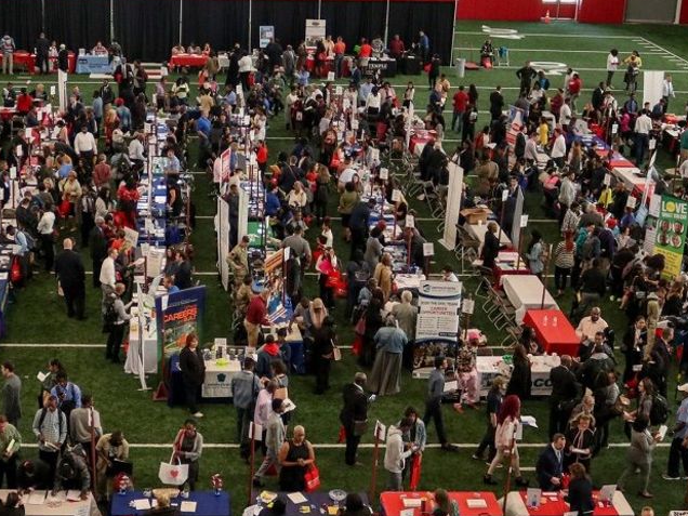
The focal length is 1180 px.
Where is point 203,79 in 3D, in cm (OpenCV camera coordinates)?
(-404, -516, 3378)

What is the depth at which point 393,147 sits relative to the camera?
2794cm

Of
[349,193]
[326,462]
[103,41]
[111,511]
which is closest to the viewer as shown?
[111,511]

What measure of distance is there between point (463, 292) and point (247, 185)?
5.00 metres

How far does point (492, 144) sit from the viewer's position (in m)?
27.3

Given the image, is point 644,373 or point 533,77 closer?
point 644,373

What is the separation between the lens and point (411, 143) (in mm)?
28599

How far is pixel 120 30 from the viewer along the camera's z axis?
1513 inches

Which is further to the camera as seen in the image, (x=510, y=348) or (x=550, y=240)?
(x=550, y=240)

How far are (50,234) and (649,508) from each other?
12.1 meters

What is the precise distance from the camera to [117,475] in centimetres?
1432

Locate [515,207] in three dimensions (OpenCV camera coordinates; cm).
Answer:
(315, -95, 2236)

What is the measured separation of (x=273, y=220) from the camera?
22.8m

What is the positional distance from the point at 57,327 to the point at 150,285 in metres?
1.73

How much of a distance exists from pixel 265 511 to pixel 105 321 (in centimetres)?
601

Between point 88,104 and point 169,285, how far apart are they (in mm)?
15192

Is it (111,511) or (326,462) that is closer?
(111,511)

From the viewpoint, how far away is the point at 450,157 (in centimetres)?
2915

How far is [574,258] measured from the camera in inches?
861

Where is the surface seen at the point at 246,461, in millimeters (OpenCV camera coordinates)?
(-1324, 2732, 15921)

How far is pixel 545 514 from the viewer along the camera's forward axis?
14.2 meters

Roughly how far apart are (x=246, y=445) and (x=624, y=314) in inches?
328

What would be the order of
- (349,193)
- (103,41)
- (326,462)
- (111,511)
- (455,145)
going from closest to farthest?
(111,511)
(326,462)
(349,193)
(455,145)
(103,41)
